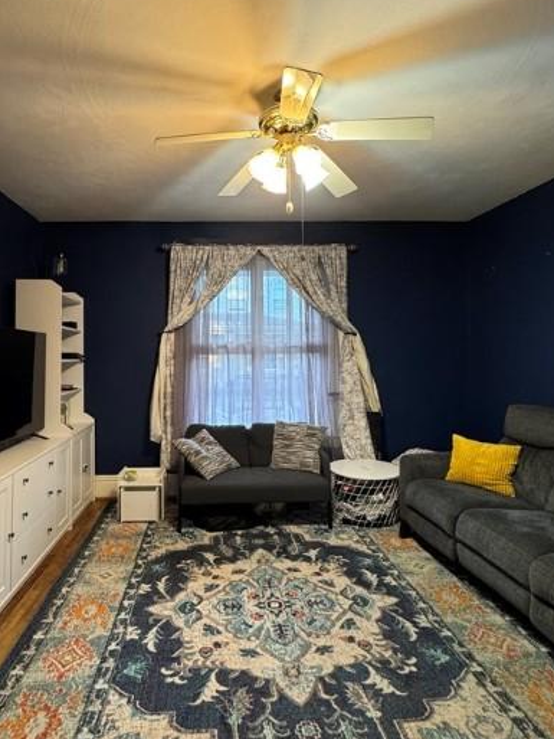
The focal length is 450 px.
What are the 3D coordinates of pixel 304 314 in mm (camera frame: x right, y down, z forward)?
(248, -553, 4529)

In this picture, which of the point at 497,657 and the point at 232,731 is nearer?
the point at 232,731

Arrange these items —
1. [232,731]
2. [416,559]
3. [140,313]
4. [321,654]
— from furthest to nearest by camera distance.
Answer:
[140,313] → [416,559] → [321,654] → [232,731]

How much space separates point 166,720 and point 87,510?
2535mm

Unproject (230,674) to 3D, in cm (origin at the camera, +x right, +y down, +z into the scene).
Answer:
(-22, 135, 206)

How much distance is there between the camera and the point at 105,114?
7.30 ft

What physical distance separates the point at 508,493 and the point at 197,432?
2.47 metres

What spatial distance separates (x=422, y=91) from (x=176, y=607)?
9.76 feet

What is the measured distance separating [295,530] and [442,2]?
3.32 meters

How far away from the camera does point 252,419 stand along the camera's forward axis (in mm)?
4494

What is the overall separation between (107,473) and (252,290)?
7.65 ft

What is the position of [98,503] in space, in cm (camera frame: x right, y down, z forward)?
(-170, 126, 418)

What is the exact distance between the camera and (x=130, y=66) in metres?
1.86

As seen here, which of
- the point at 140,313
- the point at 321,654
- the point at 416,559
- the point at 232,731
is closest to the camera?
the point at 232,731

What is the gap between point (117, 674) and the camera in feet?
6.56

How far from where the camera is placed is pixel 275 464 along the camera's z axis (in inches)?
159

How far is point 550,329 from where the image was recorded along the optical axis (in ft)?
12.3

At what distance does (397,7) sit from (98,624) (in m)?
3.07

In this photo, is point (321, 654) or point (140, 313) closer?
point (321, 654)

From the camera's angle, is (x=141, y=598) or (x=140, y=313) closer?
(x=141, y=598)

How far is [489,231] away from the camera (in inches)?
173

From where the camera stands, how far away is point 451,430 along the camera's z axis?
4.85 metres

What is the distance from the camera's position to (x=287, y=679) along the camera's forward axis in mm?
2060
